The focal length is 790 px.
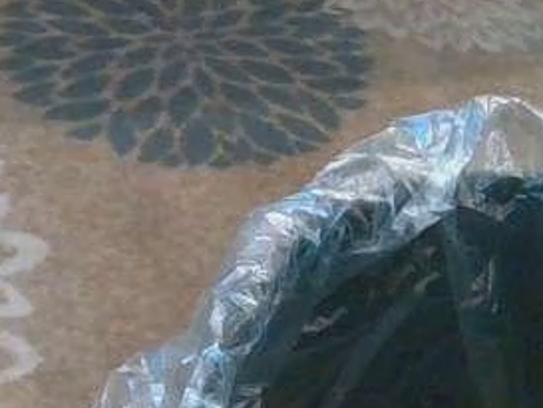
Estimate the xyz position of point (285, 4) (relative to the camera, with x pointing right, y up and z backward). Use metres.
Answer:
(0.012, 0.211, -0.868)

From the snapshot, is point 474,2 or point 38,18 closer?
point 38,18

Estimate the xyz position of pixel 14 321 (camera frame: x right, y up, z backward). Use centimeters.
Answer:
(-17.8, -8.1, -52.4)

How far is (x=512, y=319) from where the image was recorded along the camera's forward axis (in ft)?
0.771

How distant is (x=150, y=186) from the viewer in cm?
64.2

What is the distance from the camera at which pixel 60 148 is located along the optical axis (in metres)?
0.651

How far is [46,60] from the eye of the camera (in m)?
0.728

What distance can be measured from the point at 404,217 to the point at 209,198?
434 mm

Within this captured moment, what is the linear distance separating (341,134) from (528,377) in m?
0.511

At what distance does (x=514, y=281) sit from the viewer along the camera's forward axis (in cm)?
23.3

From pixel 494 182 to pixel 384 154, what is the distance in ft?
0.098

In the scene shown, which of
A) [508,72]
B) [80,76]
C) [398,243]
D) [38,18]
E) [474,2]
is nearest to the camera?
[398,243]

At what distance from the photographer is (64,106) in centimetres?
68.9

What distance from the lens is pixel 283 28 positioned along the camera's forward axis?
2.739 feet

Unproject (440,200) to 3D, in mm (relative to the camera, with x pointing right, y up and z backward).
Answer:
(45, 1, -224)

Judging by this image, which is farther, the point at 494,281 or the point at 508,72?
the point at 508,72

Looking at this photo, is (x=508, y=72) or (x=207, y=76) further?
(x=508, y=72)

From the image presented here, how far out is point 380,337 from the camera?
9.03 inches

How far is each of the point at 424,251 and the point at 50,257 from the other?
0.403 meters

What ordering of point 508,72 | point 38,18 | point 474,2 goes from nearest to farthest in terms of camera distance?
point 38,18, point 508,72, point 474,2

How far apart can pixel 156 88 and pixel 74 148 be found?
0.369 ft

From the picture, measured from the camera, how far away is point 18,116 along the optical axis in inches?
26.33

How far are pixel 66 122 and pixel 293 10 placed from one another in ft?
0.994
